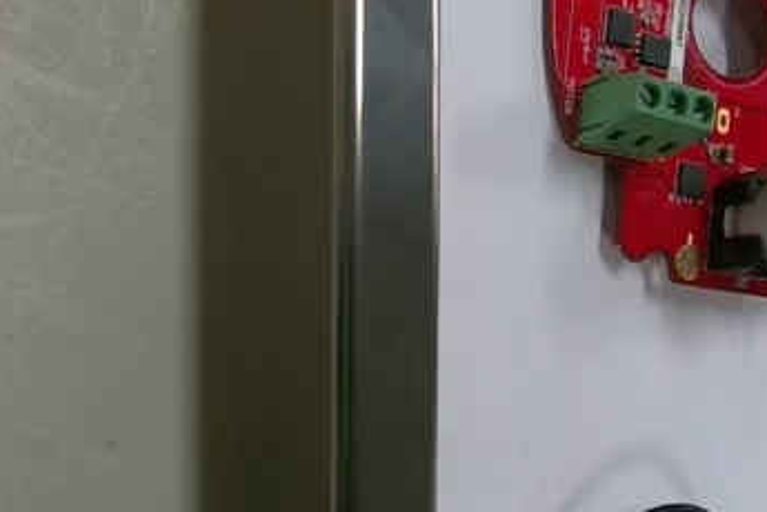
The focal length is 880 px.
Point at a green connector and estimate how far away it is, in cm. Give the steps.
Pixel: (625, 116)
Endpoints: (579, 115), (714, 115)
Size in pixels = 714 - 579 = 135 px
Actual size ≈ 2.1 cm
Depth = focal length · actual size / size in pixels = 880 · 2.1 / 135 = 13.7 cm
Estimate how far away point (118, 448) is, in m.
0.108
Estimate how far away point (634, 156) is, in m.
0.147
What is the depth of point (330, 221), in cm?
12.2
